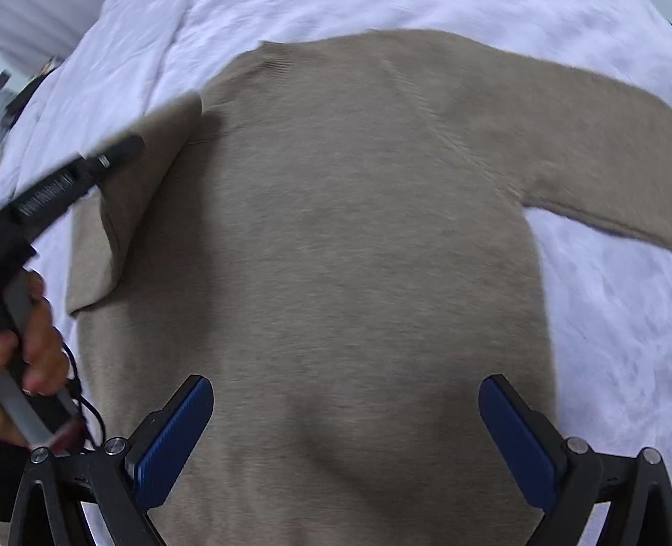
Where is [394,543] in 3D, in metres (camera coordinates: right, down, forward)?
(0.036, 0.170, 0.142)

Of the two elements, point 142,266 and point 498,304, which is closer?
point 498,304

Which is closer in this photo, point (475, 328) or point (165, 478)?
point (165, 478)

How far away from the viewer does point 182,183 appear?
249mm

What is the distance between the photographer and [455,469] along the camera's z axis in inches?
5.72

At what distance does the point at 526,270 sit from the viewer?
0.16 m

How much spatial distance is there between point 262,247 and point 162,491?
0.17 metres

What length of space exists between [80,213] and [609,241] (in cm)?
53.2

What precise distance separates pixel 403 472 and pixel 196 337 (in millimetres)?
171

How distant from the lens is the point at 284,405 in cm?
18.6

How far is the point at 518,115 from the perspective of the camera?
6.86 inches

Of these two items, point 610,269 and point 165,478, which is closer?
point 165,478

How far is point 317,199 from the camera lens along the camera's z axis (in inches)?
8.22

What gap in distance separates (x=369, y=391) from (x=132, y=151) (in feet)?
0.69

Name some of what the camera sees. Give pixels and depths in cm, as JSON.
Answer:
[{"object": "lifted sleeve", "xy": [146, 184], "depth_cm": 21.4}, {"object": "sweater", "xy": [342, 245], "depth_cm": 19.7}]

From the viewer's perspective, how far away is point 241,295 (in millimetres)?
212

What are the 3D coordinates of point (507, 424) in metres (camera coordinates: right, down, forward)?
(0.056, 0.049, 0.083)

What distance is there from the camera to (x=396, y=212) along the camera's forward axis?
0.625 feet
